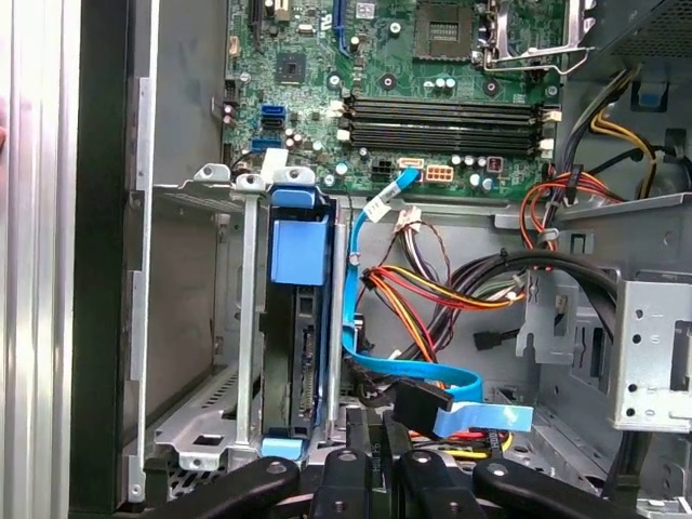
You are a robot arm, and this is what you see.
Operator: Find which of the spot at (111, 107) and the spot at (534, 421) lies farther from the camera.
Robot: The spot at (534, 421).
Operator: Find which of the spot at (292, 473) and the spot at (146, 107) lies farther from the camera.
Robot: The spot at (146, 107).
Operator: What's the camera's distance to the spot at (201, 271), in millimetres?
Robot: 300 millimeters.
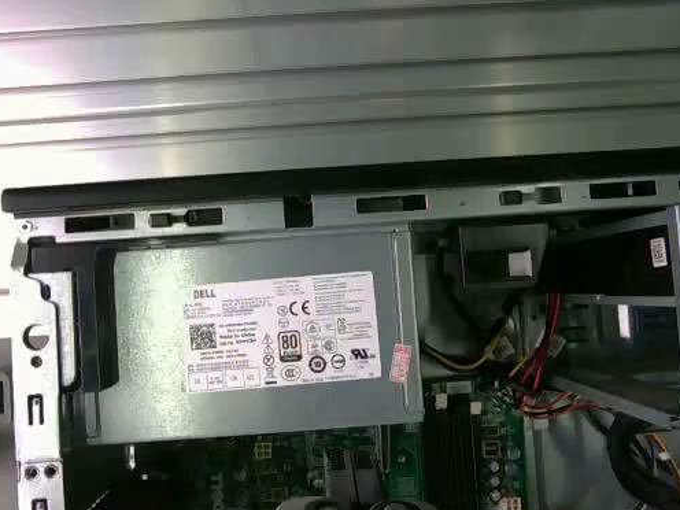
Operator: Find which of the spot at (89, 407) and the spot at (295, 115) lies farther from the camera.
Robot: The spot at (295, 115).
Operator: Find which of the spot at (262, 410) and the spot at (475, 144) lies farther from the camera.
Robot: The spot at (475, 144).
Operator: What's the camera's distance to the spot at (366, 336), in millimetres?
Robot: 216 millimeters.
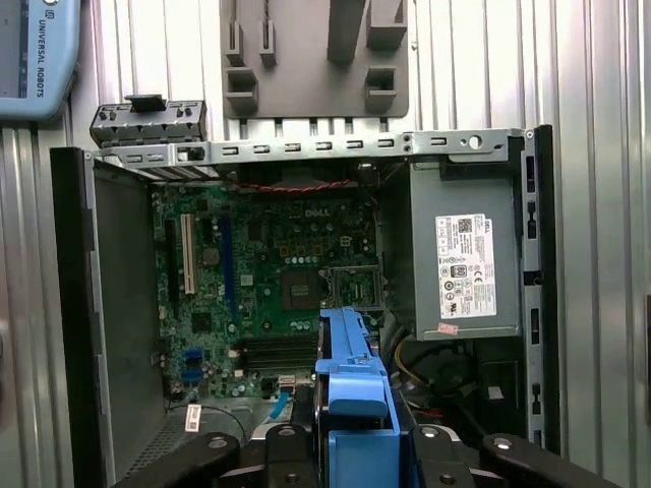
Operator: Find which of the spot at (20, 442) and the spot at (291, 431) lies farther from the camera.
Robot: The spot at (20, 442).
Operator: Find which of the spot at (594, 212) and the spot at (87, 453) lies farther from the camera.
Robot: The spot at (594, 212).
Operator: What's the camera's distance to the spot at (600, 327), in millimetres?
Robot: 467 millimeters.
